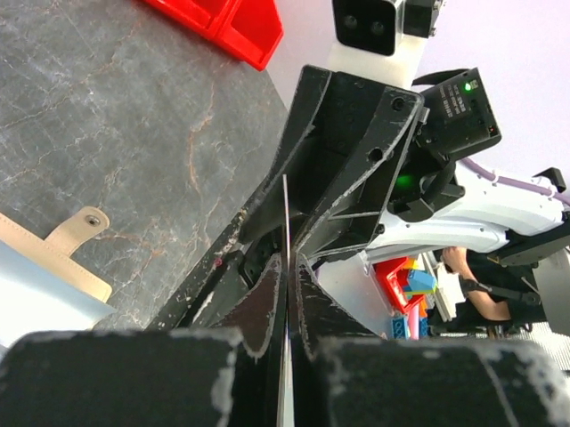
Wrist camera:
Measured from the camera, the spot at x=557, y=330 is 38.7 inches away.
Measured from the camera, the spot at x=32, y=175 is 11.4 inches away.
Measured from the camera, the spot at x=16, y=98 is 11.6 inches away.
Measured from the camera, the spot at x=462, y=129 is 11.3 inches away.
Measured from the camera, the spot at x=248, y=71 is 24.9 inches away.
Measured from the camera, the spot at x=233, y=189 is 19.9 inches away.
